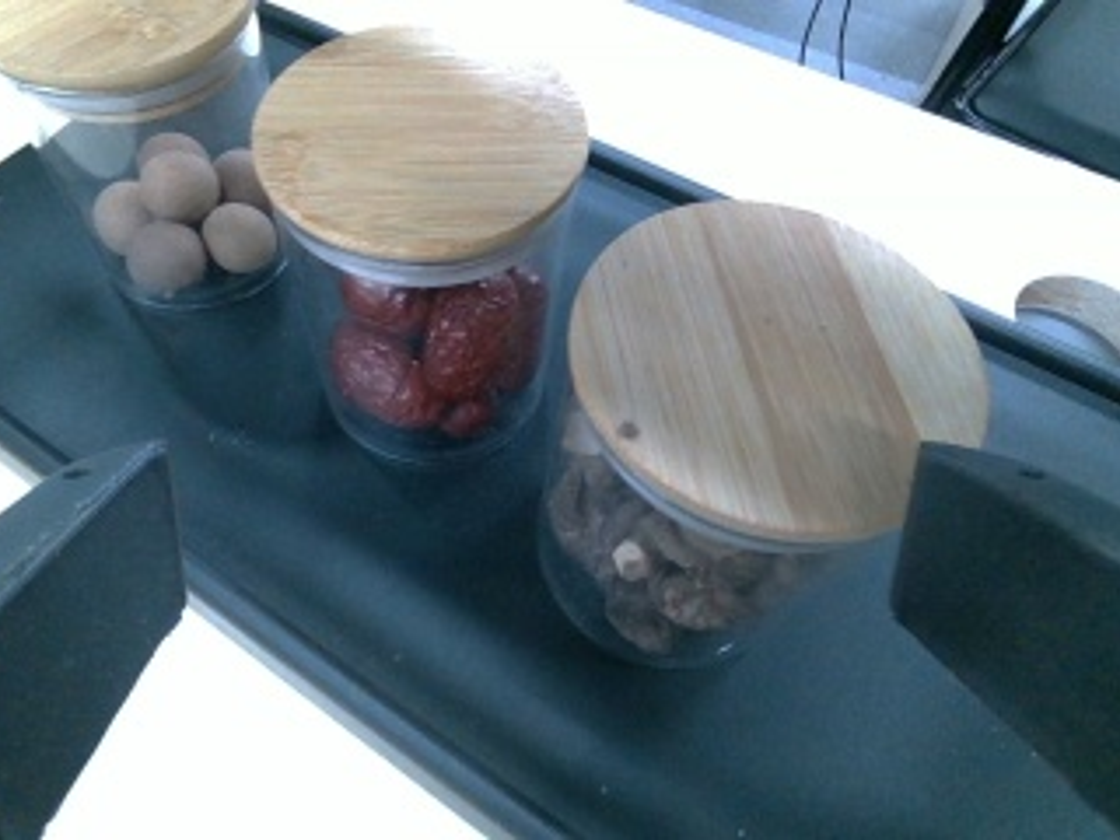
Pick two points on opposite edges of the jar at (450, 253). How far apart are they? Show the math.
Real size ≈ 6.3 cm
Opposite edges: (276, 221), (559, 273)
Size in the image = sqrt((559 - 276)^2 + (273 - 221)^2) = 288 px
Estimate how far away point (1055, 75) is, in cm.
68.9
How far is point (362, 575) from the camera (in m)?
0.193
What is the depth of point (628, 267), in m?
0.134
